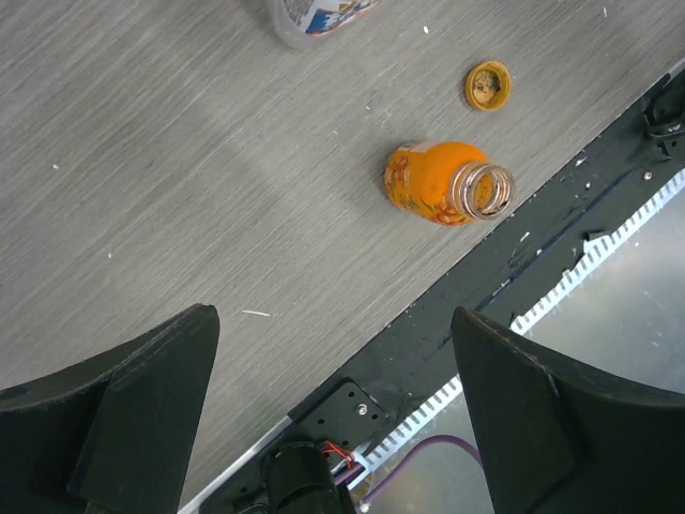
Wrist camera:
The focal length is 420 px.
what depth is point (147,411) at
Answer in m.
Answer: Along the camera's viewing axis, point (147,411) is 0.101 meters out.
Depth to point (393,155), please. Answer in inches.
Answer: Seen from the camera, point (393,155) lies at a depth of 14.0 inches.
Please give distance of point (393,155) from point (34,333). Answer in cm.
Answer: Straight-line distance, point (393,155) to point (34,333): 32.0 centimeters.
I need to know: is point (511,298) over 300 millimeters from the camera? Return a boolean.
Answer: True
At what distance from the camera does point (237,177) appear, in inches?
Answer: The camera sees point (237,177) at a depth of 13.2 inches.
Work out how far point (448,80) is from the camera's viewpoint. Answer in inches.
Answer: From the viewpoint of this photo, point (448,80) is 14.4 inches away.
